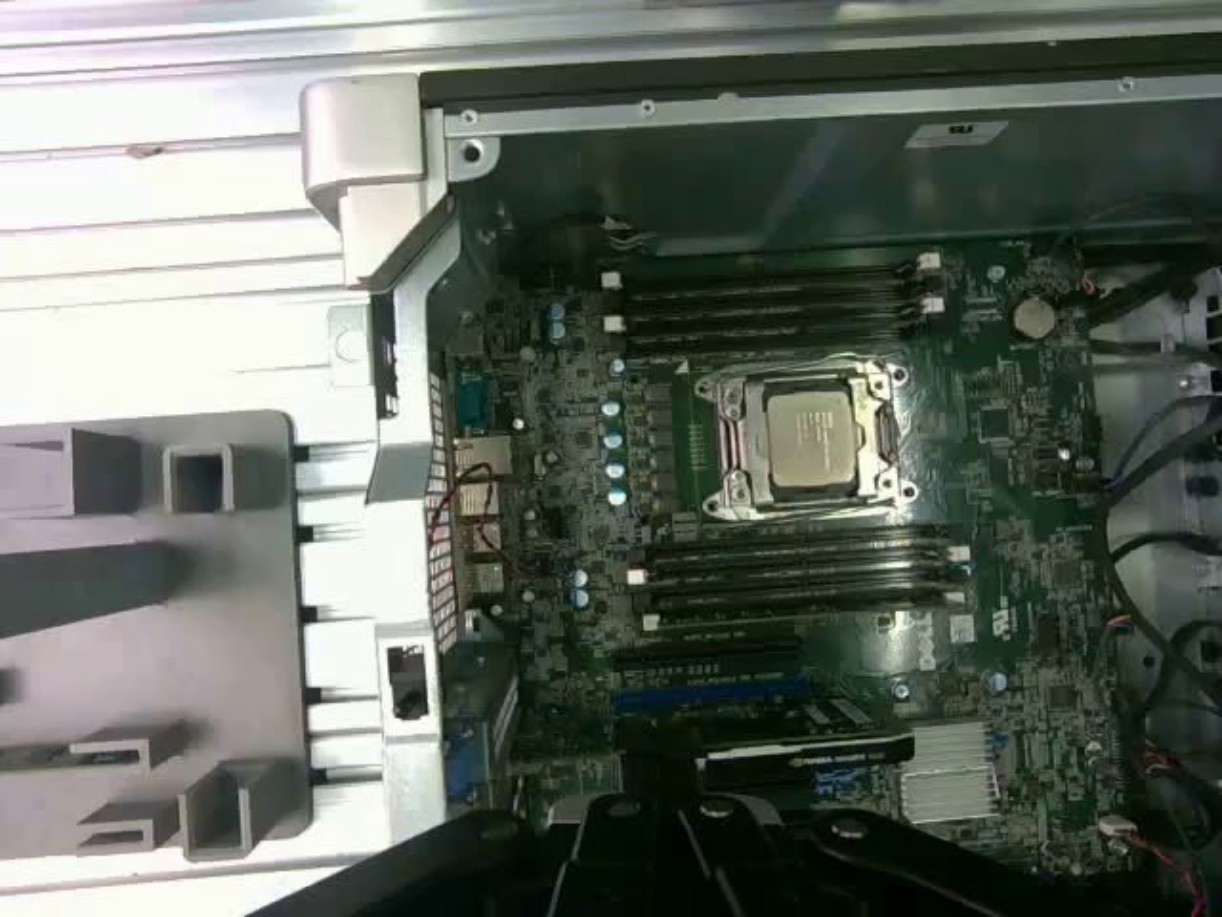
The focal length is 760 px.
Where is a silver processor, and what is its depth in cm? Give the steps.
Position in the image: (802, 436)
Opposite edges: (812, 392), (812, 488)
Apparent size = 488 - 392 = 96 px
True size ≈ 4.4 cm
Distance from the camera = focal length · true size / apparent size = 760 · 4.4 / 96 = 34.8 cm
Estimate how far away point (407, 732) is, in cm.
20.3
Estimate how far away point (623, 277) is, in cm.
35.3
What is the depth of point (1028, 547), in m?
0.359
